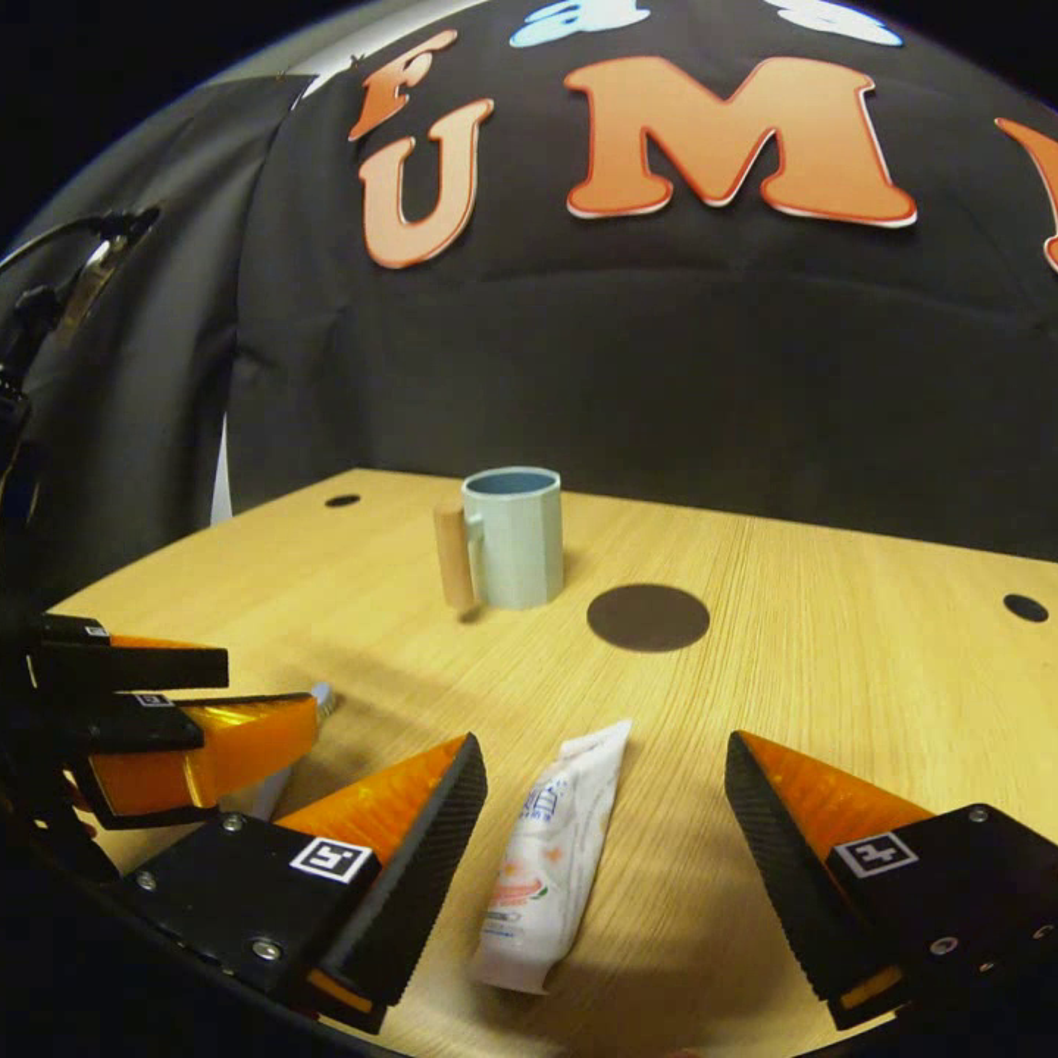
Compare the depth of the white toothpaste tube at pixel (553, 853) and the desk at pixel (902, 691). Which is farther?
the desk
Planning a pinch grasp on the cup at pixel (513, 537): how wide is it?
9.3 cm
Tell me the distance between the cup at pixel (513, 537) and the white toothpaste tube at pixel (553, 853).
24.1 cm
